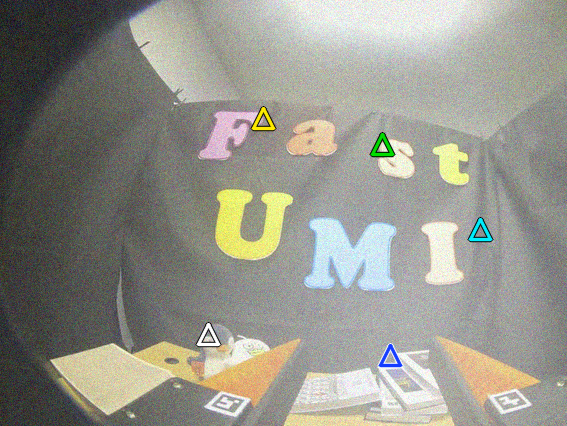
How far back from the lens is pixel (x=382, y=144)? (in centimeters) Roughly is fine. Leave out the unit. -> 113
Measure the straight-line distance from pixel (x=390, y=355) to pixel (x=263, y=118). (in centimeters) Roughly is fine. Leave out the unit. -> 144
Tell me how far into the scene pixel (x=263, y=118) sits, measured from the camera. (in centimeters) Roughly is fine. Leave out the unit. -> 128
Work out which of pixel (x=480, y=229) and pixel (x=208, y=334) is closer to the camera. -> pixel (x=208, y=334)
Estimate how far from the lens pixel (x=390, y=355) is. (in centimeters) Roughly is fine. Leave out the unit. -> 78
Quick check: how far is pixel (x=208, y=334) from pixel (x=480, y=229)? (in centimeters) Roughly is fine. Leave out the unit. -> 119
